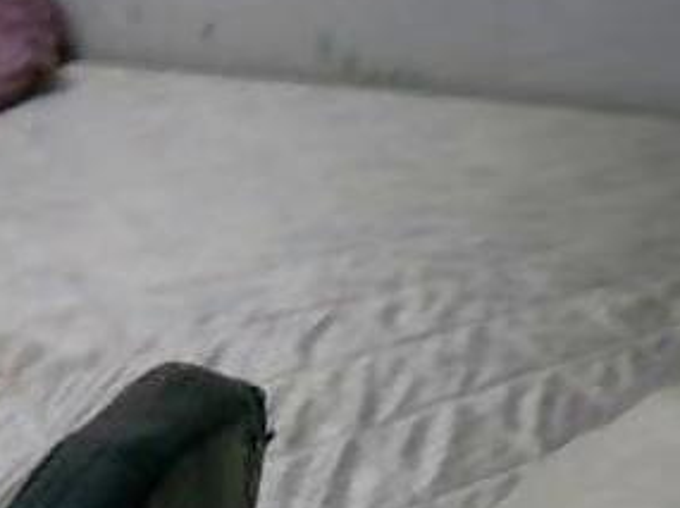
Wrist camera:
Q: The surface at <643, 444> vs the surface at <449, 232>, which is nearer the lens? Answer in a sentence.
A: Of the surface at <643, 444> and the surface at <449, 232>, the camera is closer to the surface at <643, 444>.
Q: How far from the surface at <643, 444> is the surface at <449, 232>? Answer in a sentence.
A: The distance separating the surface at <449, 232> and the surface at <643, 444> is roughly 56.6cm.
Q: Need the camera-distance difference: the surface at <428, 280> minus the surface at <454, 480>. Answer in a sentence.
A: Measured from the camera, the surface at <428, 280> sits behind the surface at <454, 480> by 25.9cm.
Q: Please determine how far apart the surface at <454, 480> and the surface at <676, 437> are. Answer in a sentence.
A: A string stretched from the surface at <454, 480> to the surface at <676, 437> would measure 23.3cm.
Q: Tell which is farther away: the surface at <676, 437> or the surface at <1, 358>. Answer in a sentence.
A: In terms of distance to the camera, between the surface at <676, 437> and the surface at <1, 358> the larger belongs to the surface at <1, 358>.
Q: What's the camera's distance to the surface at <36, 41>? Answer in a sentence.
A: The camera sees the surface at <36, 41> at a depth of 149.5cm.
Q: Estimate the distance that separates the surface at <36, 41> and the surface at <428, 280>. Answer in a sentence.
A: The straight-line distance between the surface at <36, 41> and the surface at <428, 280> is 82.2cm.
